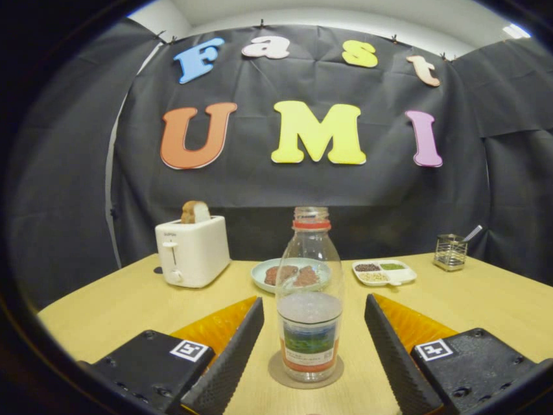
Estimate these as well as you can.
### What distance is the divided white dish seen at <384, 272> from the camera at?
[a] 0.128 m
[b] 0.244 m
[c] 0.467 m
c

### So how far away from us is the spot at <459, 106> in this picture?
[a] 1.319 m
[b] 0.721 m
b

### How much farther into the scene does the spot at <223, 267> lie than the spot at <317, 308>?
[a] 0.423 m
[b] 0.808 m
a

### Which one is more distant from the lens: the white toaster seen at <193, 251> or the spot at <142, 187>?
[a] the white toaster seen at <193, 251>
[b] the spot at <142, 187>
b

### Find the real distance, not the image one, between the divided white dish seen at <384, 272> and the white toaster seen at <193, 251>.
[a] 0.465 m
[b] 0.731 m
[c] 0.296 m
a

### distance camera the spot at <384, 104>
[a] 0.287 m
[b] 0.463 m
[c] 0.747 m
c

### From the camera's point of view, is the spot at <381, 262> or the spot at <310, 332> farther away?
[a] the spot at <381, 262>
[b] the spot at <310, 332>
a

